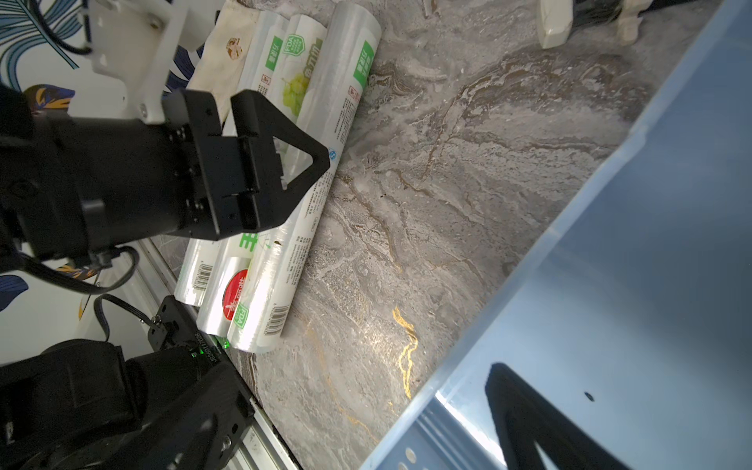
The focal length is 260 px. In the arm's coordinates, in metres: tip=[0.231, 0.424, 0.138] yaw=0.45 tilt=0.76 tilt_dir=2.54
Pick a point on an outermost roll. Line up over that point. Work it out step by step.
Outermost roll: pixel (338, 84)
Where the gripper would land: (434, 328)
Gap right in the image ≈ -0.073 m
Gap up in the image ≈ 0.198 m
Image right, in the arm's axes = (cos(yaw), sin(yaw)) = (cos(0.45), sin(0.45)) = (0.900, 0.435)
Image up, in the arm's axes = (-sin(yaw), cos(yaw)) = (-0.435, 0.900)
Move = gap right × image right + gap up × image up = -0.073 × (0.900, 0.435) + 0.198 × (-0.435, 0.900) = (-0.152, 0.146) m
New position = tip + move = (0.231, 0.424) + (-0.152, 0.146) = (0.079, 0.570) m
Length of the move = √((-0.152)² + 0.146²) = 0.211 m
Lined up before moving (within 0.02 m)? 0.211 ≥ 0.02, so no
